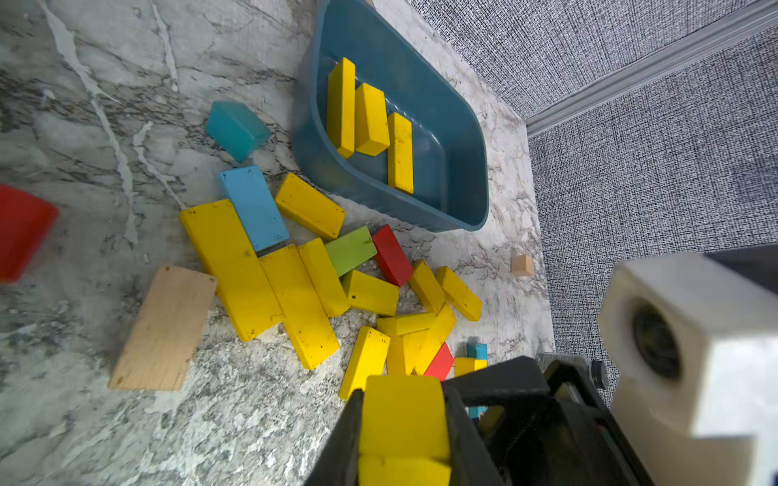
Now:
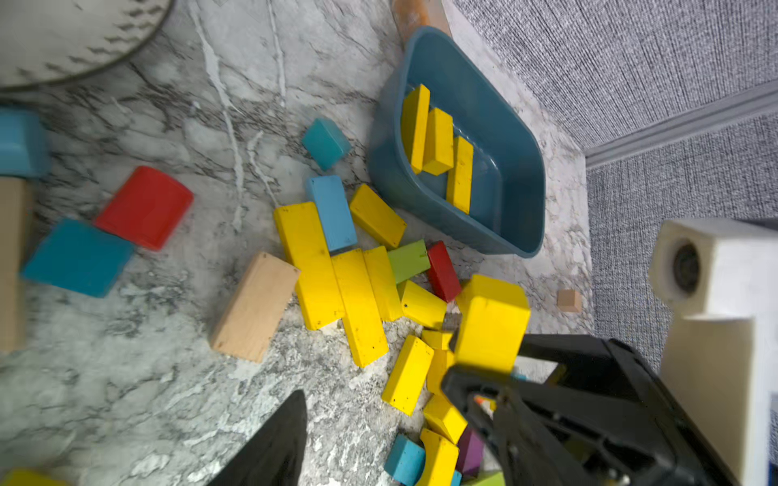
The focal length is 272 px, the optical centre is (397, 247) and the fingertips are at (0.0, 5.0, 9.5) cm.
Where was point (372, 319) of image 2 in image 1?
[316, 317]
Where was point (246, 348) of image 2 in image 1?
[157, 378]
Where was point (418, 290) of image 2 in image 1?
[366, 279]
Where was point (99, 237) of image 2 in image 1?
out of view
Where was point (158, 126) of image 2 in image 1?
out of view
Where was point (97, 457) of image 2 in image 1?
out of view
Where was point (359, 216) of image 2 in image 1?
[288, 208]
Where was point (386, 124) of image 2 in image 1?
[304, 105]
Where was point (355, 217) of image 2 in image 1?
[284, 210]
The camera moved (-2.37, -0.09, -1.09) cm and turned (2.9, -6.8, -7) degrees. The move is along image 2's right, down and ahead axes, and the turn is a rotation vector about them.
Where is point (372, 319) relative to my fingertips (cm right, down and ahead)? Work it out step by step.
Same point in image 1: (316, 317)
Lens distortion: small
Corrected for the turn = (316, 317) rotated by (-2.9, 6.8, 7) degrees = (341, 321)
Shift in x = 341 - 372 = -31 px
Pixels from centre = 341 - 397 = -56 px
Depth = (focal length * move right - pixels from centre * move ahead) / shift = (272 * (-2.37) - (-56) * (-1.09)) / (-31) = (-644.64 - 61.04) / (-31) = -705.68 / (-31) = 22.8 cm
Right of the camera: about -2.1 cm
Down from the camera: about 5.6 cm
Offset = (right, down, depth) - fingertips = (-2.1, 5.6, 22.8) - (0.0, 5.0, 9.5) = (-2.1, 0.6, 13.3) cm
Between the fingers? no
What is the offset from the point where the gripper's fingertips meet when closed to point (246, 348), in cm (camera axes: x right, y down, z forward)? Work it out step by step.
Same point in image 1: (157, 378)
Lens distortion: small
Corrected for the turn = (157, 378) rotated by (-2.9, 6.8, 7) degrees = (191, 356)
Shift in x = 191 - 246 = -55 px
Pixels from centre = 191 - 397 = -206 px
Depth = (focal length * move right - pixels from centre * move ahead) / shift = (272 * (-2.37) - (-206) * (-1.09)) / (-55) = (-644.64 - 224.54) / (-55) = -869.18 / (-55) = 15.8 cm
Right of the camera: about -8.8 cm
Down from the camera: about 5.5 cm
Offset = (right, down, depth) - fingertips = (-8.8, 5.5, 15.8) - (0.0, 5.0, 9.5) = (-8.8, 0.5, 6.3) cm
Between the fingers? no
